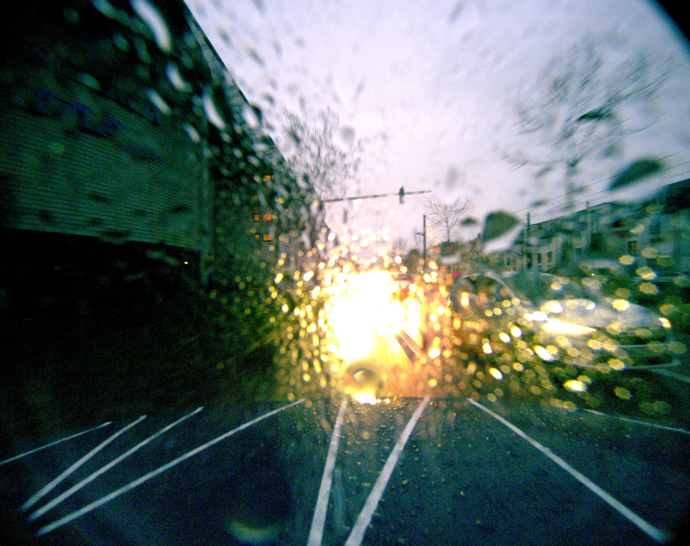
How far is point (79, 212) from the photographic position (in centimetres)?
1350

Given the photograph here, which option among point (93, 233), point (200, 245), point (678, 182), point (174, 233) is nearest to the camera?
point (678, 182)

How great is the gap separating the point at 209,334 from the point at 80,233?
14.3m

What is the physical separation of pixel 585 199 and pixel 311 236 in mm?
45070

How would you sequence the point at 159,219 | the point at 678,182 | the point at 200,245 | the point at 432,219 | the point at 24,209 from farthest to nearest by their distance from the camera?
the point at 432,219
the point at 200,245
the point at 159,219
the point at 24,209
the point at 678,182

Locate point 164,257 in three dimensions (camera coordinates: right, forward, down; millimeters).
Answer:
(-14654, 19535, -1496)

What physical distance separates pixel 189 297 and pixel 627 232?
21.0 metres

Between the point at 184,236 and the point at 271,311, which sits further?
the point at 184,236

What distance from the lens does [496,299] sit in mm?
6061

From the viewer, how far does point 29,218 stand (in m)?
12.1

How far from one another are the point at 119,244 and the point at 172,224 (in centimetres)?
487

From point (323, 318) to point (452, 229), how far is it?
17.5m

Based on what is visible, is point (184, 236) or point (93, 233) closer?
point (93, 233)

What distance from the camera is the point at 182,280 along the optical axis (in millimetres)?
15954

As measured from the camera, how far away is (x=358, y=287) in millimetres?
20110

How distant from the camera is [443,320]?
6.93 m

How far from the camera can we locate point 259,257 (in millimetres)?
35228

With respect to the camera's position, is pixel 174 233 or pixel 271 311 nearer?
pixel 271 311

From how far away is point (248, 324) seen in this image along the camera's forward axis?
7183mm

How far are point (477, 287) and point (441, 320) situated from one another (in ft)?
6.69

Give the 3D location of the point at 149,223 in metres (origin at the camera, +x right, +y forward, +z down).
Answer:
(-13.53, 16.68, -3.56)

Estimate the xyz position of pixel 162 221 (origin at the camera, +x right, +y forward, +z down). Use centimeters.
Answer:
(-1339, 1762, -396)

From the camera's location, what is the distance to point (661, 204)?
6.60m
